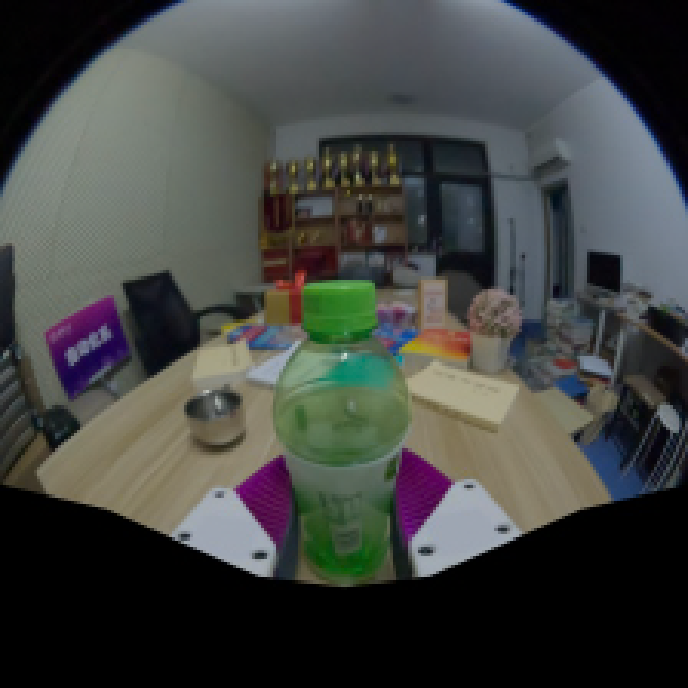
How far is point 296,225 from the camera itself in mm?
3121

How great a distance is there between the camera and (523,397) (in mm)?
393

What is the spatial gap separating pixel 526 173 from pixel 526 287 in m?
1.725

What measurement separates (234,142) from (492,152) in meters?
3.295

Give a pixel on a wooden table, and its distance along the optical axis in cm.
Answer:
[139,446], 27.6 cm

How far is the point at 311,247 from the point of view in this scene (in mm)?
3161

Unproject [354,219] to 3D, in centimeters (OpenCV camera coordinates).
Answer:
(10.8, -146.9, 297.7)

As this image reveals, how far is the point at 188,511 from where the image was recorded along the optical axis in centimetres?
19.4

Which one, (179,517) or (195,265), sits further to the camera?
(195,265)

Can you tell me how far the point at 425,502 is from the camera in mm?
88

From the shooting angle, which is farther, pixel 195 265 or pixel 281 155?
pixel 281 155

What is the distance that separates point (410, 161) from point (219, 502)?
378.9 cm

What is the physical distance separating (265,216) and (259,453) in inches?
128.78

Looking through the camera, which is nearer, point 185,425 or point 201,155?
point 185,425

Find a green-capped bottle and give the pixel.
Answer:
[339,431]

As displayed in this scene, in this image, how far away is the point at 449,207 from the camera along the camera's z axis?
297.9cm

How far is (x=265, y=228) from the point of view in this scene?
3012mm

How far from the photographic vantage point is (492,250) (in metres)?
3.046

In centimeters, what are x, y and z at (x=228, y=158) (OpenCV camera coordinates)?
(-120.8, -190.5, 207.3)
